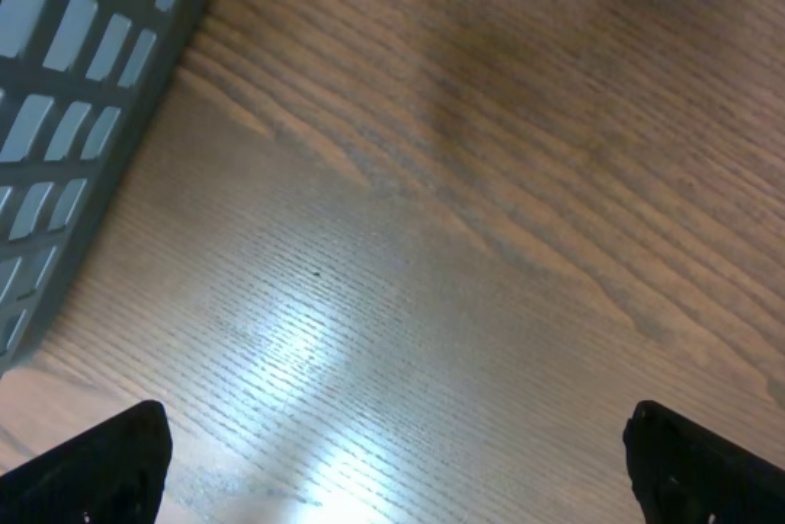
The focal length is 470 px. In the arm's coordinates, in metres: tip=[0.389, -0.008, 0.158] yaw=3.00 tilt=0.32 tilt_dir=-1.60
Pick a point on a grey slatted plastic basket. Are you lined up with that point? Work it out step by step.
Grey slatted plastic basket: at (48, 70)
Spot straight below the gripper: (402, 282)
Offset right in the picture ≈ -0.116 m
Offset up in the picture ≈ 0.086 m
Picture right, in the arm's axes = (cos(yaw), sin(yaw)) = (cos(3.00), sin(3.00)) = (-0.990, 0.141)
Picture up, in the arm's axes = (-sin(yaw), cos(yaw)) = (-0.141, -0.990)
Move = offset right × picture right + offset up × picture up = -0.116 × (-0.990, 0.141) + 0.086 × (-0.141, -0.990) = (0.103, -0.101) m
Target = tip + move = (0.389, -0.008) + (0.103, -0.101) = (0.492, -0.109) m
Length of the move = √(0.103² + (-0.101)²) = 0.144 m
Lined up (within 0.02 m)? 0.144 ≥ 0.02, so no
